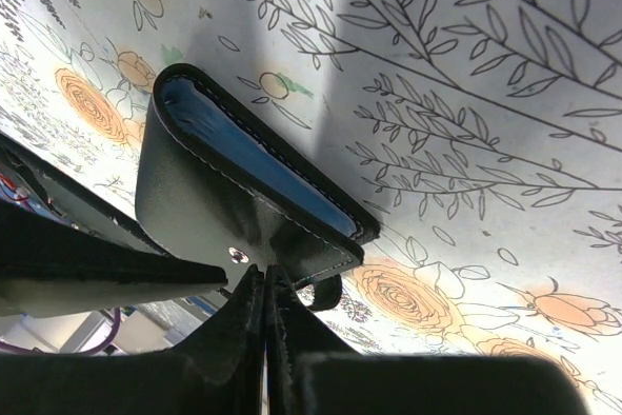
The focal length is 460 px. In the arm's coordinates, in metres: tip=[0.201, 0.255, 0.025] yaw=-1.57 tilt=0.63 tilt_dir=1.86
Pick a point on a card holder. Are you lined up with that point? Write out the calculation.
Card holder: pixel (237, 205)
Going straight down, the gripper lands at: (303, 223)
Offset right in the image ≈ -0.012 m
Offset up in the image ≈ 0.025 m
Image right, in the arm's axes = (cos(yaw), sin(yaw)) = (cos(-1.57), sin(-1.57)) = (0.001, -1.000)
Image up, in the arm's axes = (-sin(yaw), cos(yaw)) = (1.000, 0.001)
Move = offset right × image right + offset up × image up = -0.012 × (0.001, -1.000) + 0.025 × (1.000, 0.001) = (0.025, 0.012) m
New position = tip + move = (0.201, 0.255) + (0.025, 0.012) = (0.226, 0.267) m
Length of the move = √(0.025² + 0.012²) = 0.028 m
Lined up (within 0.02 m)? 0.028 ≥ 0.02, so no
